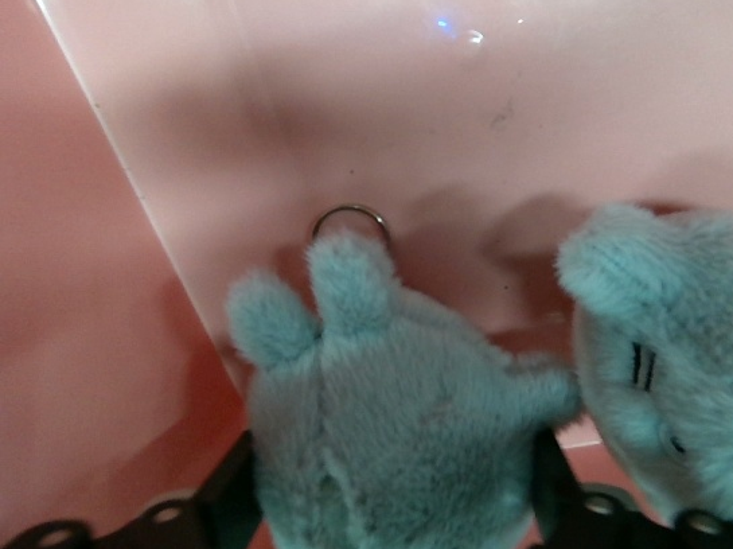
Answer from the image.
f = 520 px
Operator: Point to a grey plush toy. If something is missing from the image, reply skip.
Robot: (392, 415)
